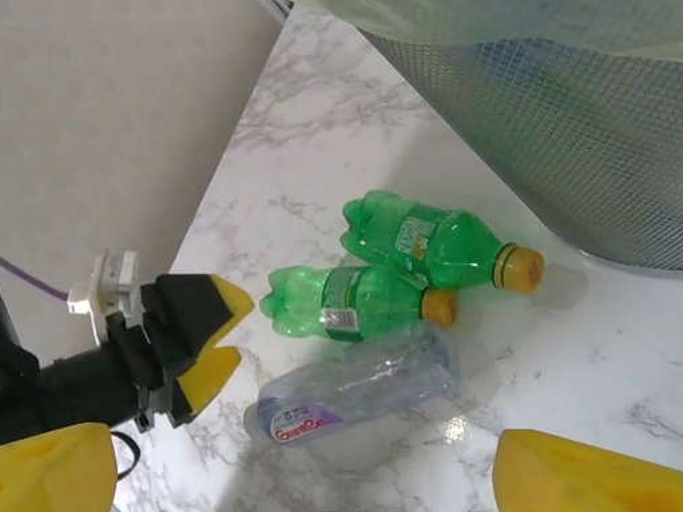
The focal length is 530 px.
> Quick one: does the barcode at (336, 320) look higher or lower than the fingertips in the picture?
Higher.
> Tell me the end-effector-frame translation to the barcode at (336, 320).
2.3 cm to the right, 14.5 cm down and 27.7 cm forward.
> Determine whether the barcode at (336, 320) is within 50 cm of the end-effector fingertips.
Yep.
